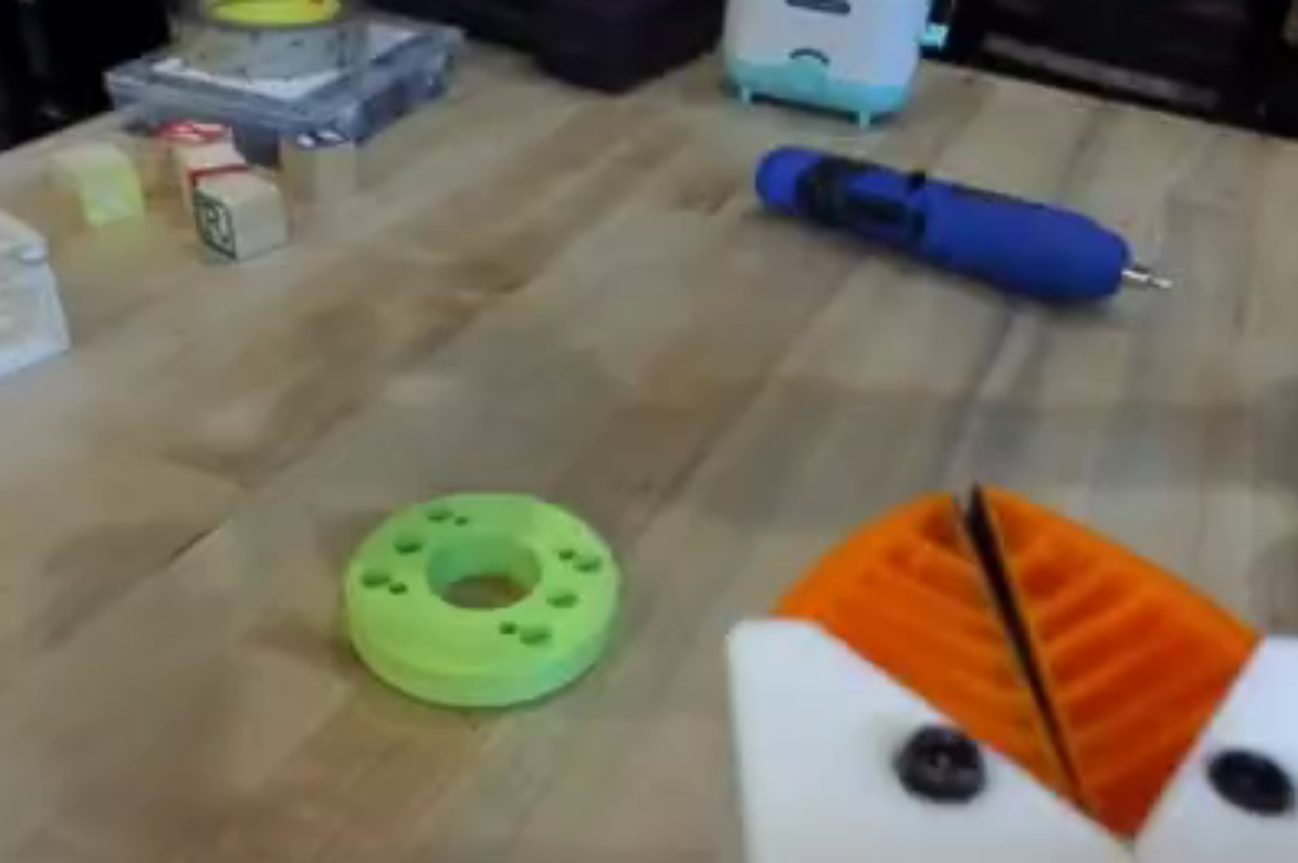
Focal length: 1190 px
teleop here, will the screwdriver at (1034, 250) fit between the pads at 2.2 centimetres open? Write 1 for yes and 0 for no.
0

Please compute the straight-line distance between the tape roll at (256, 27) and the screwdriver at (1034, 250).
About 45.1 centimetres, straight-line.

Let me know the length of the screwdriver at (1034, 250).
Maybe 23.2 centimetres.

